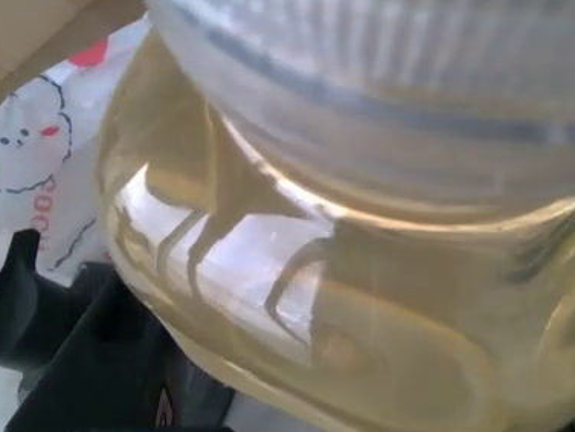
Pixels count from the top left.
Of pixel <57, 164> and pixel <32, 64>, which lies nearer to the camera?
pixel <57, 164>
Of pixel <125, 8> and pixel <80, 127>, which lies nearer to the camera?
pixel <80, 127>
Of pixel <11, 75> and pixel <69, 86>, which lies nearer to the camera?
pixel <69, 86>
Is the separation between pixel <87, 14> and the camera under 20 centimetres? (Y/N)
N
